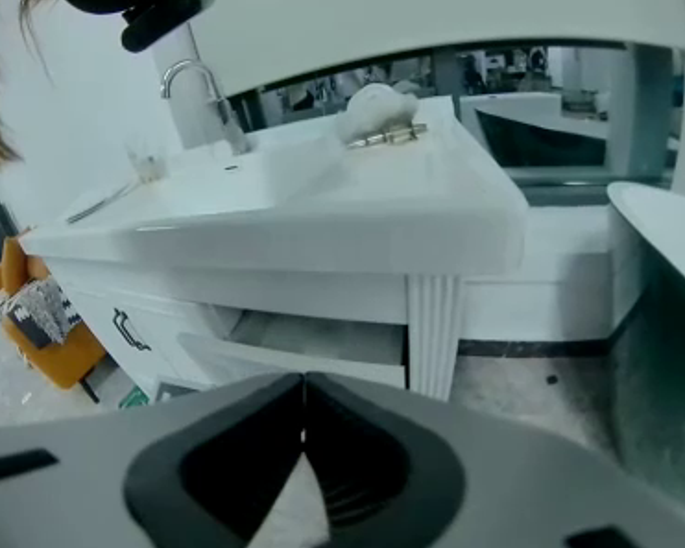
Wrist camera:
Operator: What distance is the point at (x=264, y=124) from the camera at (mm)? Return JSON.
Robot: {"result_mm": 1102}
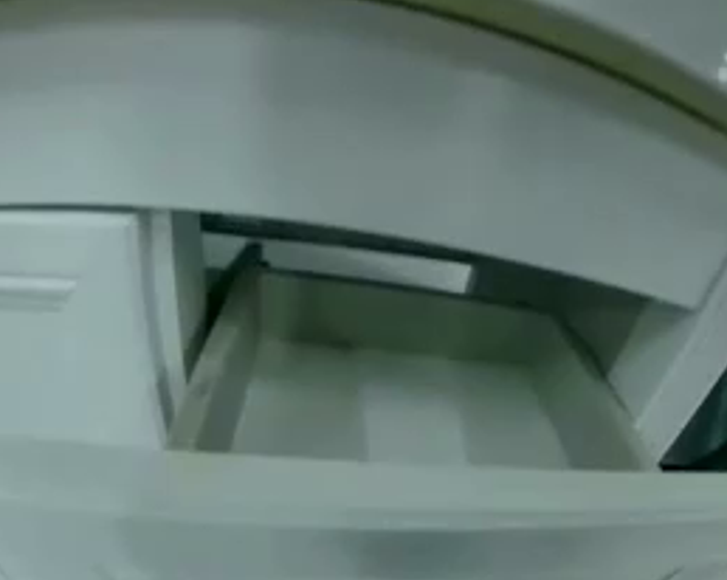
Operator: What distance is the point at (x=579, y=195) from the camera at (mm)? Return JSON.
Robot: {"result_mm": 186}
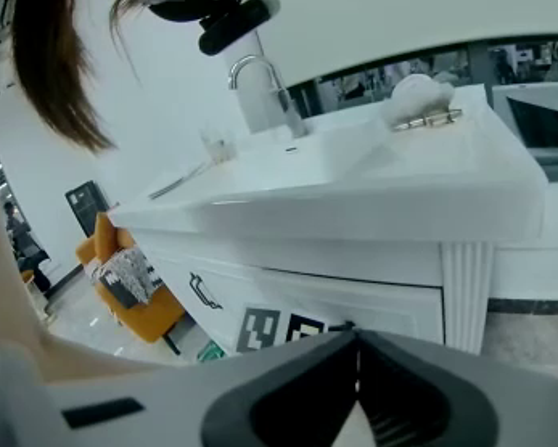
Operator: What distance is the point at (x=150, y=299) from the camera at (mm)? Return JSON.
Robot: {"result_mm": 1162}
